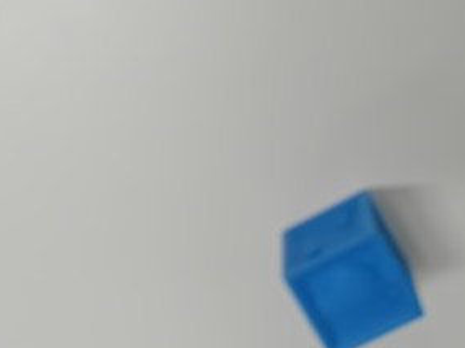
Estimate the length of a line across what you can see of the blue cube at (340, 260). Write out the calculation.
Physical size ≈ 7.1 cm
Endpoints: (317, 215), (378, 336)
Apparent size = √((378 − 317)² + (336 − 215)²) = 136 px
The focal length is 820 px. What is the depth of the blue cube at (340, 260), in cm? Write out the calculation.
Depth = focal length × physical size / apparent size = 820 × 7.1 / 136 = 42.8 cm
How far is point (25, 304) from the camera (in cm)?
48.0
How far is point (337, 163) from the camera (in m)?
0.456
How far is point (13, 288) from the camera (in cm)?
47.7
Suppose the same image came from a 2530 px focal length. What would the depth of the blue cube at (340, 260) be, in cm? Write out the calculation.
Depth = focal length × physical size / apparent size = 2530 × 7.1 / 136 = 132.1 cm
